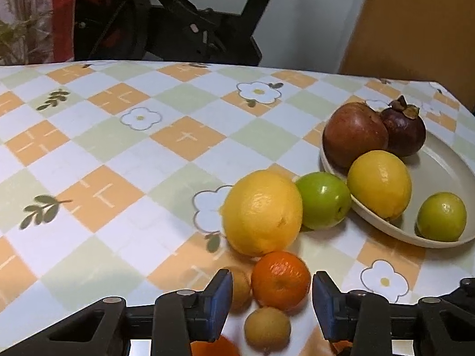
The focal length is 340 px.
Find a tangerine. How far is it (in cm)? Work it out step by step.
Pixel: (281, 276)
Endpoints: (274, 307), (286, 252)
Size in the image = sqrt((286 - 274)**2 + (307 - 252)**2) = 56 px
Physical size ~ 3.5 cm
Distance = focal length * physical size / size in the image = 340 * 3.5 / 56 = 21.2 cm
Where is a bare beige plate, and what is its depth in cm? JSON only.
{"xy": [437, 169], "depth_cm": 35.6}
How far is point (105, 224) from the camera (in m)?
0.225
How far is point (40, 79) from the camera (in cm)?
33.7
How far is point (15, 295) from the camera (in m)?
0.168
